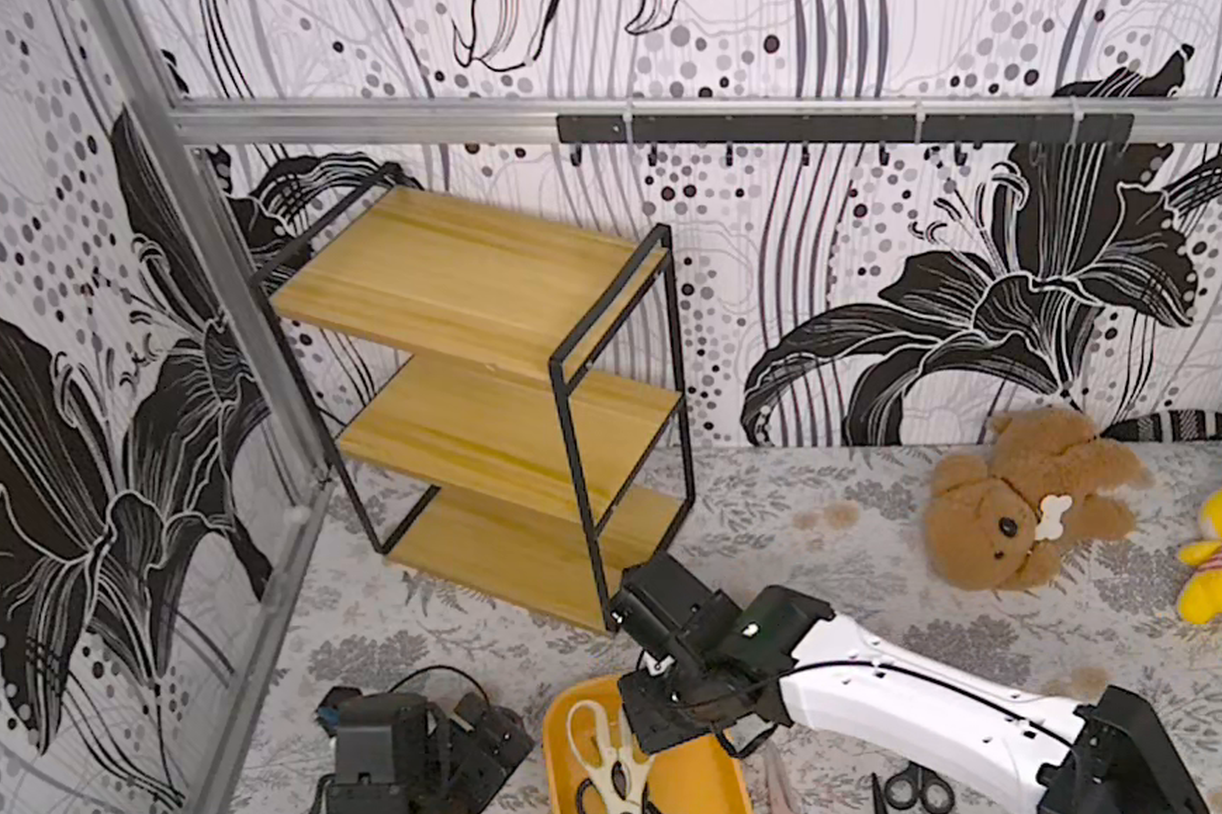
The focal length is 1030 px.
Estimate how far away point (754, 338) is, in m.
1.159
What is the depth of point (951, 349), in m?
1.174
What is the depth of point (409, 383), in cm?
107.4
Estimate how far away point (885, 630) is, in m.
1.076
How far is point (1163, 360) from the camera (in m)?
1.188
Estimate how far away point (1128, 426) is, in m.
1.246
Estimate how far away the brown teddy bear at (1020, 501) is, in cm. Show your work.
Actual span ≈ 22.7 cm
Opposite edges: (926, 558), (1114, 444)
Span in the image = sqrt((1114 - 926)^2 + (558 - 444)^2) = 220 px
Distance = focal length * actual span / span in the image = 1030 * 22.7 / 220 = 106.3 cm
